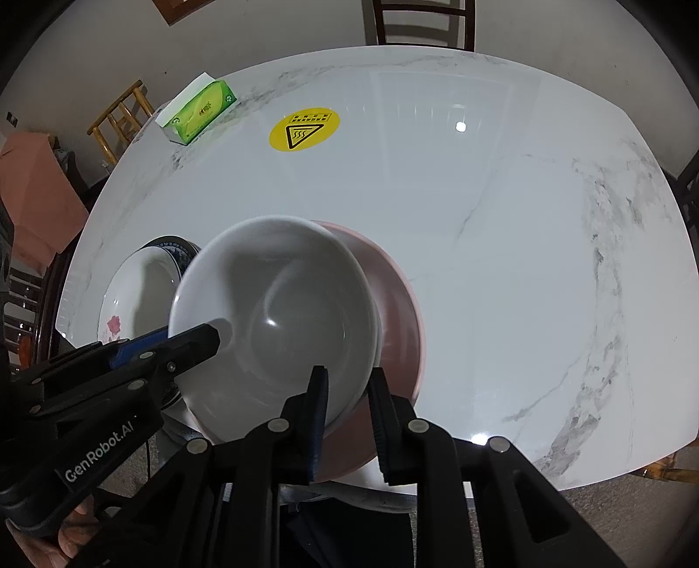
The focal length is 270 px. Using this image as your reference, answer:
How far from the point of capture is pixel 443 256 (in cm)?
21.7

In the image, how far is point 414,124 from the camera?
26.7cm

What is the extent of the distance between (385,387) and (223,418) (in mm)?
95

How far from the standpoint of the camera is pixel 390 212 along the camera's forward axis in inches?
9.36

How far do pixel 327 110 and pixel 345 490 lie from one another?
0.45 m

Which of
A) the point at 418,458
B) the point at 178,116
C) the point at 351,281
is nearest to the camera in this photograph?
the point at 418,458

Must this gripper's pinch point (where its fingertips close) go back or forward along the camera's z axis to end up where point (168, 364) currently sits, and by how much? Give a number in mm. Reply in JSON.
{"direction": "back", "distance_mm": 29}

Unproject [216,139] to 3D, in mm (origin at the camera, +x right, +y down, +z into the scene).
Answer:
(-209, -263, 340)

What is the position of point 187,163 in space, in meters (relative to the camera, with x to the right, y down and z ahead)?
(-0.257, -0.226, 0.339)

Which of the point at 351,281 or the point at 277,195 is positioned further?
the point at 277,195

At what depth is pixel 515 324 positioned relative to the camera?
0.620 ft

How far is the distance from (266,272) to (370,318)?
0.07m

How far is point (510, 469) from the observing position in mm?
52

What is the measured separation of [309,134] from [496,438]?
1.161 feet

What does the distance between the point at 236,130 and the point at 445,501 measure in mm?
467

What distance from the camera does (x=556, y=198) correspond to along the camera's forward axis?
208 mm

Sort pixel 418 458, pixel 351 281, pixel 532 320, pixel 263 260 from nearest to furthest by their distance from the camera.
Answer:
1. pixel 418 458
2. pixel 351 281
3. pixel 263 260
4. pixel 532 320

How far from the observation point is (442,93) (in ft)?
0.92

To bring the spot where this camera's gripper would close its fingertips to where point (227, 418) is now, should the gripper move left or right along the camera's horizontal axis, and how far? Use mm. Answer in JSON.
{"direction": "left", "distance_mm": 67}

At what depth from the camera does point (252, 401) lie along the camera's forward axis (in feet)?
0.48

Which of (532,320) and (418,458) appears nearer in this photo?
(418,458)

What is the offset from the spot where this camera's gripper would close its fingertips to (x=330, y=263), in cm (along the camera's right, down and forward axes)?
(-0.8, -5.6, 0.7)

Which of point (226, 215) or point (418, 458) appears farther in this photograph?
point (226, 215)

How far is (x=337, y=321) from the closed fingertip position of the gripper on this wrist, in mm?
36

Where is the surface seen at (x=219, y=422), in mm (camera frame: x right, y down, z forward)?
(-69, 66, 126)

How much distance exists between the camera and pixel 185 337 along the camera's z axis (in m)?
0.11

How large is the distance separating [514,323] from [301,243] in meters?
0.18
